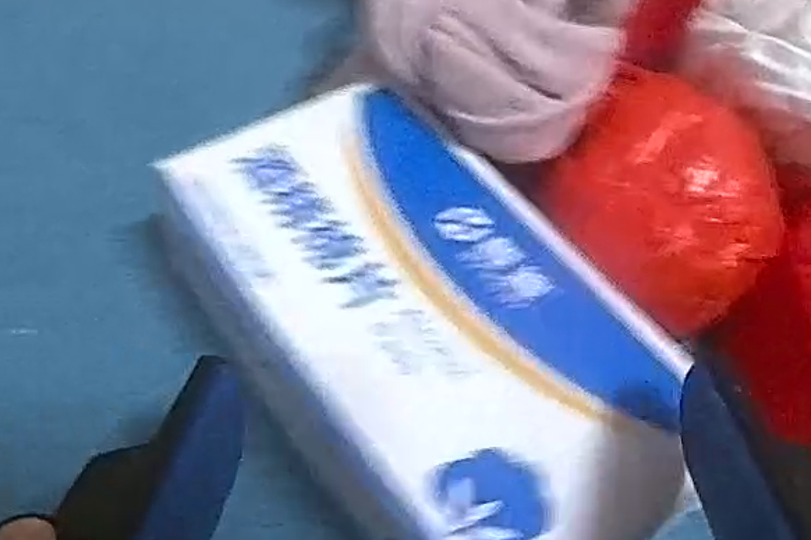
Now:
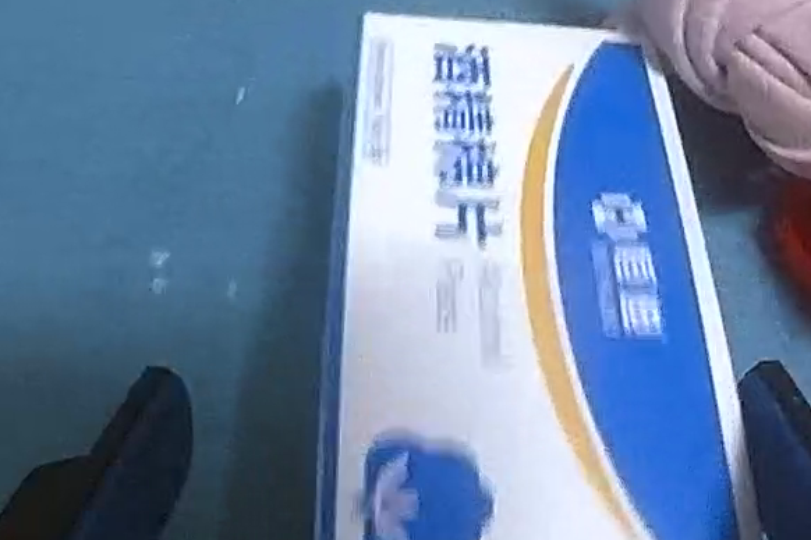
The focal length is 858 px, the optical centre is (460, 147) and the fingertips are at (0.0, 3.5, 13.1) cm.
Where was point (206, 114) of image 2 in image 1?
[43, 206]
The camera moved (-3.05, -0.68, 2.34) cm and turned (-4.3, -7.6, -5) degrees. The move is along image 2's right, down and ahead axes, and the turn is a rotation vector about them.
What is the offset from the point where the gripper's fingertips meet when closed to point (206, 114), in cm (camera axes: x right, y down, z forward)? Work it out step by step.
In image 1: (43, 206)
Lens distortion: too large to triangulate
Depth ~ 17.2 cm
Right of the camera = (x - centre x) * depth / focal length = (206 - 460) * 17.2 / 858 = -5.1 cm
Down from the camera = (y - centre y) * depth / focal length = (114 - 147) * 17.2 / 858 = -0.7 cm
From the fingertips = (right, down, depth) - fingertips = (-5.1, -0.7, 17.2) - (0.0, 3.5, 13.1) = (-5.1, -4.2, 4.1) cm
Would the fingertips close on that exact spot? no
